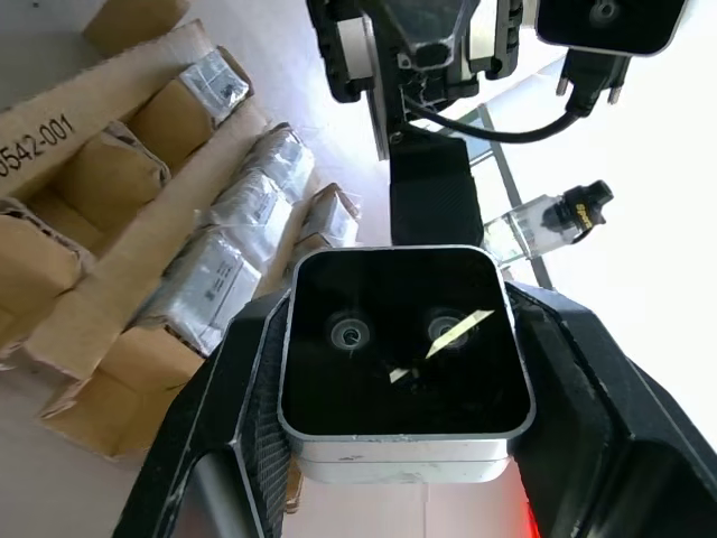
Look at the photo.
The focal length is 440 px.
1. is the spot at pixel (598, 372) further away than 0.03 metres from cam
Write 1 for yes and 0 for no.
1
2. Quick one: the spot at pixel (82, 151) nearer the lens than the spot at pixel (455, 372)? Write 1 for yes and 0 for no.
0
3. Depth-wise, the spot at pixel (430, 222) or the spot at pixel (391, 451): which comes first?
Between the spot at pixel (430, 222) and the spot at pixel (391, 451), the one that comes first in depth is the spot at pixel (391, 451).
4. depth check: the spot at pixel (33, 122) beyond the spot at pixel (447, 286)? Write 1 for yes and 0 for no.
1
